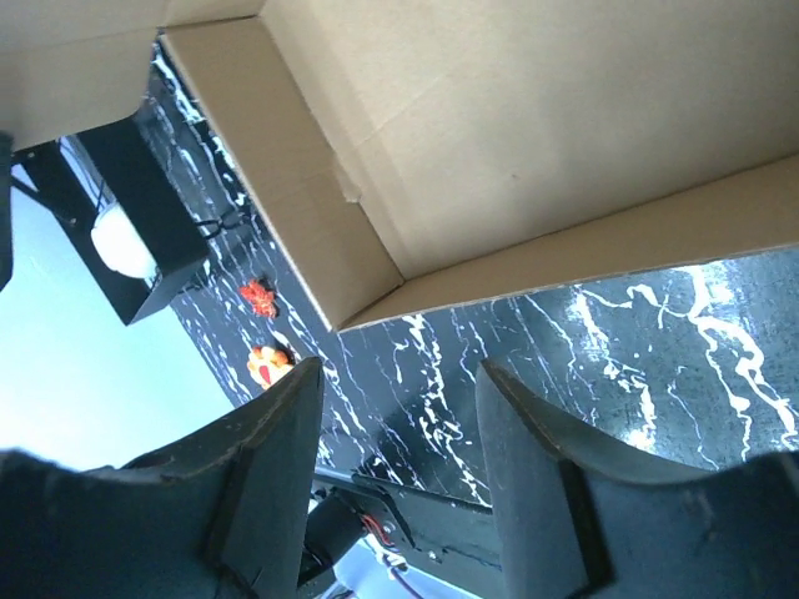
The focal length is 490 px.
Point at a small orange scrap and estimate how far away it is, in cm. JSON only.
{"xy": [254, 292], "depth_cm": 48.0}
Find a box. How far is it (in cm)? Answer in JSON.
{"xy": [445, 152], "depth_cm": 24.1}
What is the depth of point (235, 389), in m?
0.723
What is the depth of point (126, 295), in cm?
66.1
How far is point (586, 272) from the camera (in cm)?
16.8
